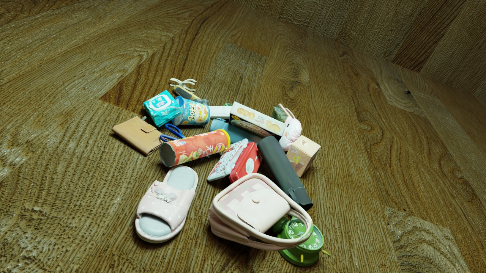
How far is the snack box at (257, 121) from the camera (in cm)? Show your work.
Opposite edges: (229, 111), (282, 134)
Actual size ≈ 19.1 cm
Size in the image = √((282 - 229)² + (134 - 111)²) = 58 px
Focal length ≈ 350 px
Distance from the camera = focal length × actual size / size in the image = 350 × 19.1 / 58 = 115.3 cm
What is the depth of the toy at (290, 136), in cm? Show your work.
Opposite edges: (295, 118), (285, 151)
Actual size ≈ 12.4 cm
Size in the image = √((295 - 285)² + (151 - 118)²) = 34 px
Distance from the camera = focal length × actual size / size in the image = 350 × 12.4 / 34 = 127.6 cm
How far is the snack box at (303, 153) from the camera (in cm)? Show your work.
Opposite edges: (317, 143), (298, 176)
Actual size ≈ 12.7 cm
Size in the image = √((317 - 298)² + (176 - 143)²) = 38 px
Distance from the camera = focal length × actual size / size in the image = 350 × 12.7 / 38 = 117.0 cm
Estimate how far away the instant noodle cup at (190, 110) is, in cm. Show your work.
Opposite edges: (171, 119), (209, 119)
Actual size ≈ 12.5 cm
Size in the image = 209 - 171 = 38 px
Distance from the camera = focal length × actual size / size in the image = 350 × 12.5 / 38 = 115.1 cm
